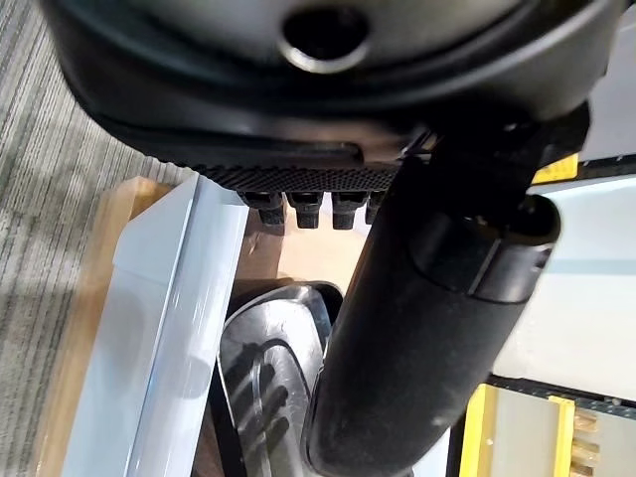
nearest pick (the point at 441,356, the point at 250,179): the point at 441,356
Distance (the point at 436,390, the point at 250,179): 3 inches
further back: the point at 75,291 or the point at 274,18: the point at 75,291
depth reading for the point at 220,176: 3 inches
the point at 441,356 to the point at 274,18 dist: 3 inches
the point at 400,433 depth: 3 inches
